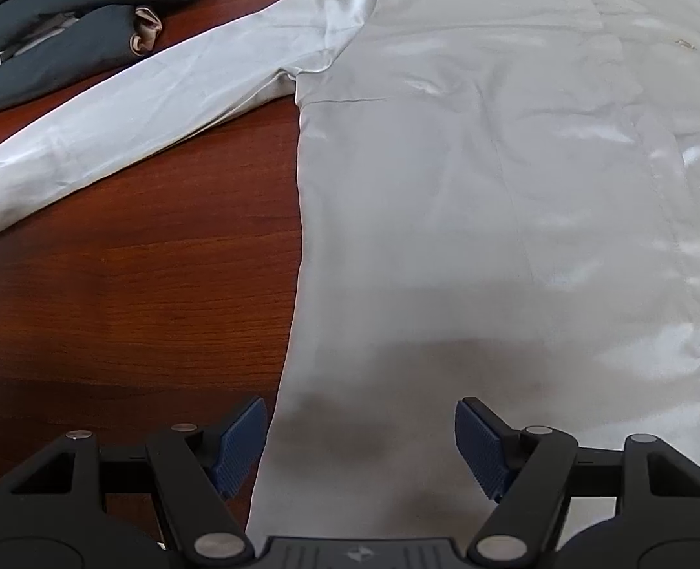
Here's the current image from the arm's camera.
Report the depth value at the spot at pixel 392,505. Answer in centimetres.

Around 20.2 centimetres

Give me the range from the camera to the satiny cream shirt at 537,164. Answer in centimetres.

Around 29.0 centimetres

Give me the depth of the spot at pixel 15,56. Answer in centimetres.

Around 45.4 centimetres

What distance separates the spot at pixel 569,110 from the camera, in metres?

Around 0.311 metres

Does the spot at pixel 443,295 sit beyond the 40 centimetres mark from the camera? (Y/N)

N

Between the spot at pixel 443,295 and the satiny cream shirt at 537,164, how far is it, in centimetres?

Around 11.9 centimetres

